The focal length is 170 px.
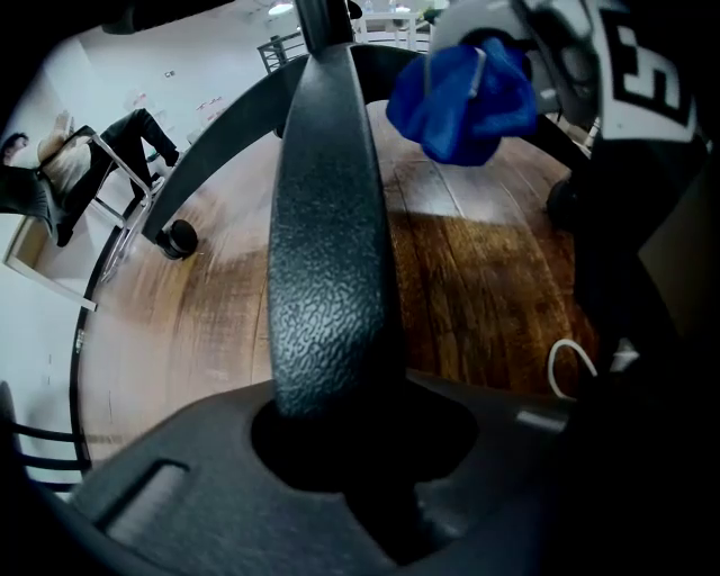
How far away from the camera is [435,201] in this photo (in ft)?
0.613

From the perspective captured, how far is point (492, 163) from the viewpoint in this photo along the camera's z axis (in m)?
0.211

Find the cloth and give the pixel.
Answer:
(464, 97)

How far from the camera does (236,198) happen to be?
265 millimetres

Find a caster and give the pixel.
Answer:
(176, 239)

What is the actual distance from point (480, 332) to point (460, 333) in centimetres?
1.9

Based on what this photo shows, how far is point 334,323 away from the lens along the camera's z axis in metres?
0.066

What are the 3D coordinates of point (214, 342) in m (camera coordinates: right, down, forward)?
(-0.164, 0.068, 0.154)

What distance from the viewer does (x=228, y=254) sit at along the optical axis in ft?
0.668

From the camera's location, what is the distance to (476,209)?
0.573ft

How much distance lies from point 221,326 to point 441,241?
262mm

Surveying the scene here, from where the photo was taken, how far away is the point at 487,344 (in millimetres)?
119

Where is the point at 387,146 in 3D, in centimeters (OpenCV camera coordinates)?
(5.5, -25.0, 25.8)

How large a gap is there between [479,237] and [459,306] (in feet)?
0.283

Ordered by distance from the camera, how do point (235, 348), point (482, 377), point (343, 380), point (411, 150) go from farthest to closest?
point (411, 150) > point (235, 348) > point (482, 377) > point (343, 380)

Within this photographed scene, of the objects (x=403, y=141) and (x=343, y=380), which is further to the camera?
(x=403, y=141)

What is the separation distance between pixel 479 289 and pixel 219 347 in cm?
27.5

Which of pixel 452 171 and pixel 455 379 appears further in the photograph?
pixel 452 171

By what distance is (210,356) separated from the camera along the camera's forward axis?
0.486ft
